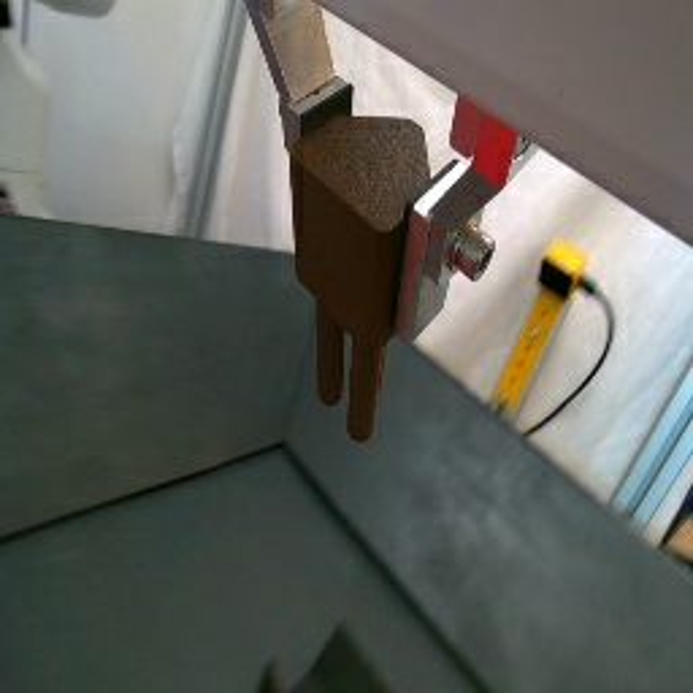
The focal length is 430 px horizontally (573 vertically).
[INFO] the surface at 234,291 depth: 550 mm
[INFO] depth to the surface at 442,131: 706 mm
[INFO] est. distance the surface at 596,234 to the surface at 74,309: 621 mm
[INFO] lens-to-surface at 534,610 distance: 440 mm
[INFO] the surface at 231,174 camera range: 966 mm
